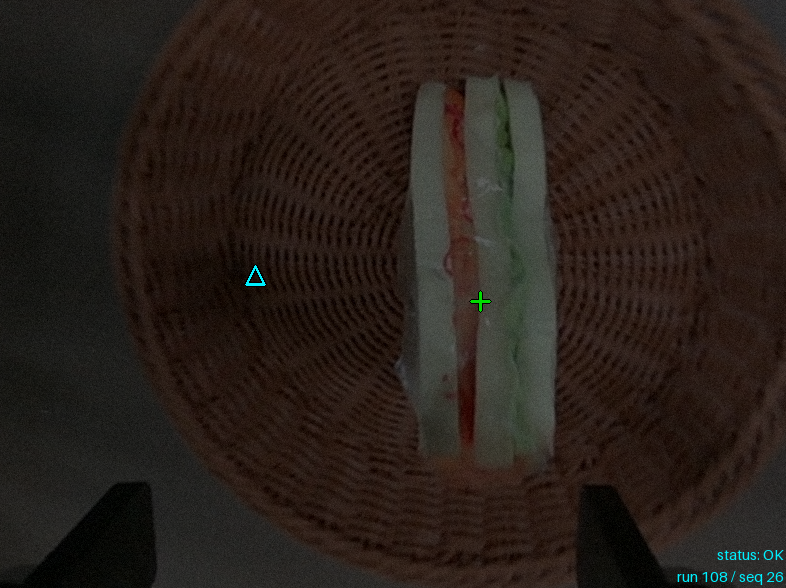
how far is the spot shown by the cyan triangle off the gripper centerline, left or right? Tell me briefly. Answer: 7.0 centimeters to the left, approximately.
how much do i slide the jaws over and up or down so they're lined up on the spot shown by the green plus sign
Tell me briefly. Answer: Translate 3.1 centimeters to the right and 2.6 centimeters up.
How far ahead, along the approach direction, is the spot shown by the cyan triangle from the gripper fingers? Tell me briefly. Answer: Still 19.7 centimeters.
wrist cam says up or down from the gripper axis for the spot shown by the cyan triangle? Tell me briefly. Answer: Direction: up.
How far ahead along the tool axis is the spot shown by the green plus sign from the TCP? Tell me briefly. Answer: About 8.4 centimeters along the axis.
